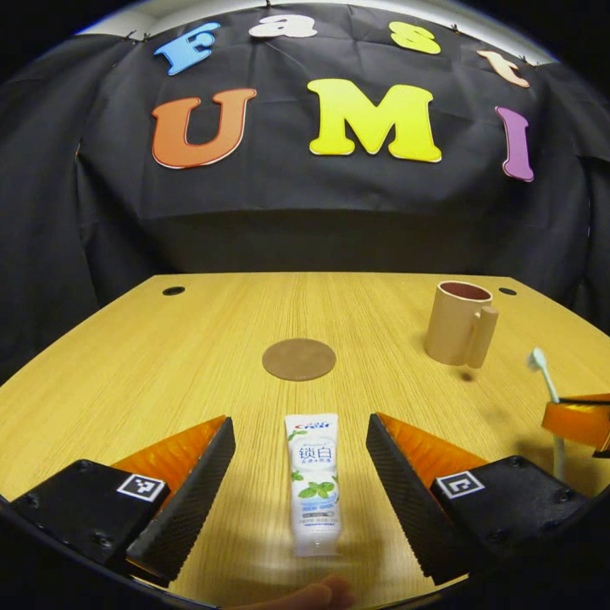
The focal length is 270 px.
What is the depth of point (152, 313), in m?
0.446
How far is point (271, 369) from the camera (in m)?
0.302
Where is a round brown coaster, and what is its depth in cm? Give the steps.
Pixel: (296, 358)
Opposite edges: (262, 359), (335, 359)
Size in the image = 335 − 262 = 73 px
Physical size ≈ 8.9 cm
Distance = focal length × physical size ÷ size in the image = 270 × 8.9 ÷ 73 = 32.9 cm
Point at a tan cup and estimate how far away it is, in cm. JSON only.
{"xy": [463, 312], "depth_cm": 27.0}
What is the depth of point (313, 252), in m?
0.651
